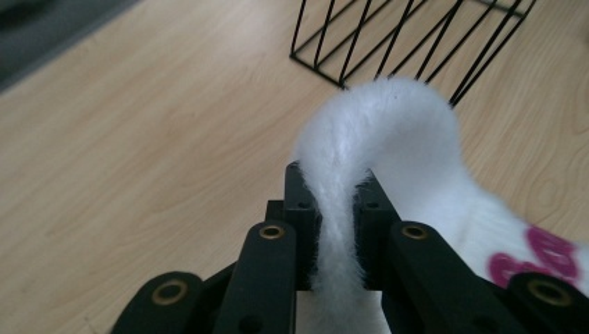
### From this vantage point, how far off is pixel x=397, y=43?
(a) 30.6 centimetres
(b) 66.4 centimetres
a

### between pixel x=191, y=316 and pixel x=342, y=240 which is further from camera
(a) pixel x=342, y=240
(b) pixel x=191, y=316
a

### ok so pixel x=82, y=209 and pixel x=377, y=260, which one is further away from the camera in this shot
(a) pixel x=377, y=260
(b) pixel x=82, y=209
b

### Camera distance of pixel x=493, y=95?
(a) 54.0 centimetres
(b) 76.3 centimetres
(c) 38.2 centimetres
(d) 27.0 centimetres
d

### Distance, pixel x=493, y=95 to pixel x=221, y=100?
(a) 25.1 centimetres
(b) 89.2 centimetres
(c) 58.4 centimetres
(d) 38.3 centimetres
a

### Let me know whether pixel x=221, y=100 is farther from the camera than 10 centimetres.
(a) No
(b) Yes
b

